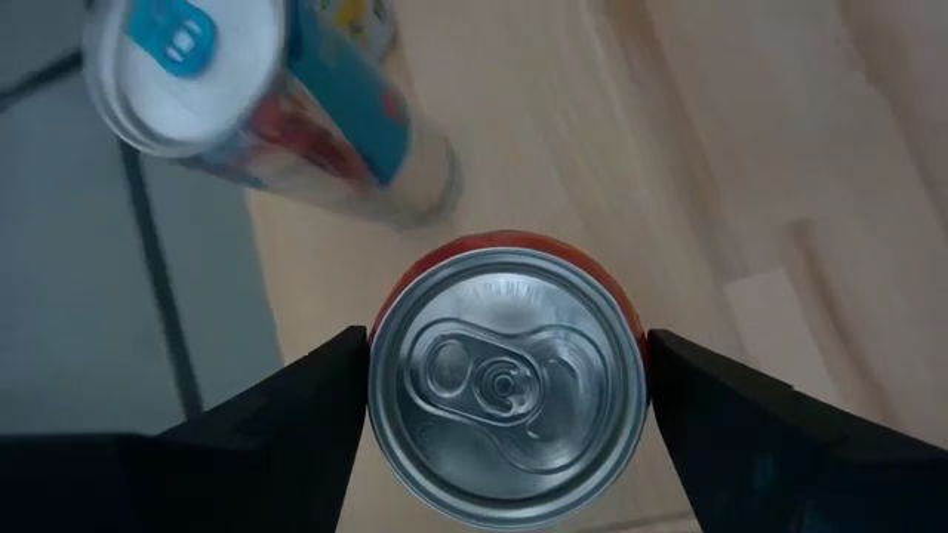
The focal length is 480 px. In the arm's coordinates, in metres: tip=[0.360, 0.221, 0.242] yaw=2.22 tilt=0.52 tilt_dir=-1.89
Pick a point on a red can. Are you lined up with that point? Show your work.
Red can: at (508, 388)
Going straight down, the gripper lands at: (521, 355)
Offset right in the image: about 0.001 m
Offset up in the image: about -0.006 m
Image right, in the arm's axes = (cos(yaw), sin(yaw)) = (cos(2.22), sin(2.22)) = (-0.605, 0.797)
Image up, in the arm's axes = (-sin(yaw), cos(yaw)) = (-0.797, -0.605)
Move = offset right * image right + offset up * image up = 0.001 * (-0.605, 0.797) + (-0.006) * (-0.797, -0.605) = (0.004, 0.004) m
New position = tip + move = (0.360, 0.221) + (0.004, 0.004) = (0.364, 0.225) m
Length of the move = sqrt(0.004^2 + 0.004^2) = 0.006 m
Lined up (within 0.02 m)? 0.006 < 0.02, so yes
